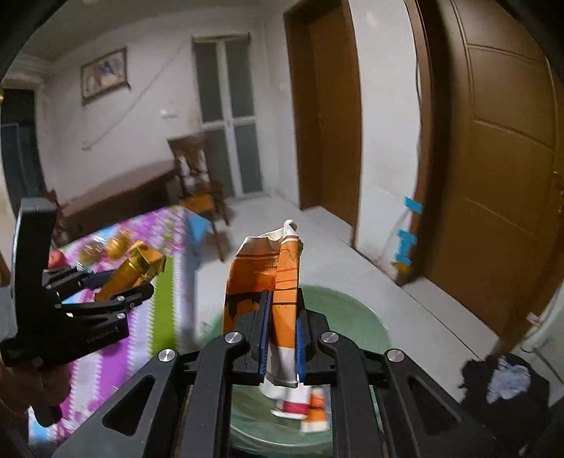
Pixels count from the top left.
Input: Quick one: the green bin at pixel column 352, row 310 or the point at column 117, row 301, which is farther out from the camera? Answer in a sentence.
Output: That's the green bin at pixel column 352, row 310.
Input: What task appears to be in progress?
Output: Placing items into a tub.
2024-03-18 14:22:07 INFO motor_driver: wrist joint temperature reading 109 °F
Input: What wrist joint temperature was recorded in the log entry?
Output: The recorded wrist joint temperature was 109 °F.
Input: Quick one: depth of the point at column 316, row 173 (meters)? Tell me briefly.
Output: Close to 2.12 metres.
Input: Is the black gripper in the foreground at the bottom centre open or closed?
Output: The gripper appears to be closed on an orange and white item.
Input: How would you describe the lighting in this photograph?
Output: The room is lit well enough for its contents to be seen clearly.
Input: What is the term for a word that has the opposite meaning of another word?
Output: A word with the opposite meaning of another is called an antonym.
